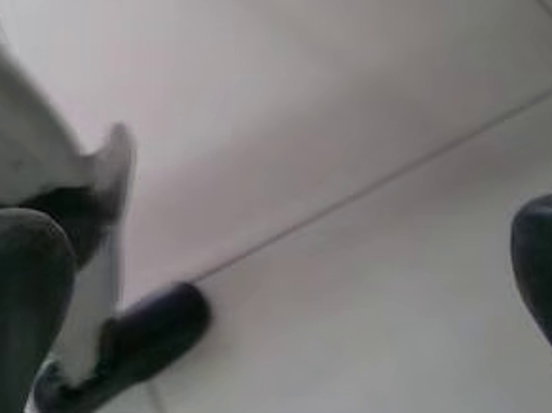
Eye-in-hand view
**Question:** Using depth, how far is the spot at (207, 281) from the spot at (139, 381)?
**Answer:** Somewhere around 4.5 in.

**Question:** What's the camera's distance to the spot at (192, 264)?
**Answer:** The depth is 30.5 in.

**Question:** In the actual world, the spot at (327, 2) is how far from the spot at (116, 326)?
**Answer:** I get 17.3 in.

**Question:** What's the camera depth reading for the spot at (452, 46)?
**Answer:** Its depth is about 34.2 in.

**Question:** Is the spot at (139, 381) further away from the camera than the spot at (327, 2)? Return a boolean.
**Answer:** false

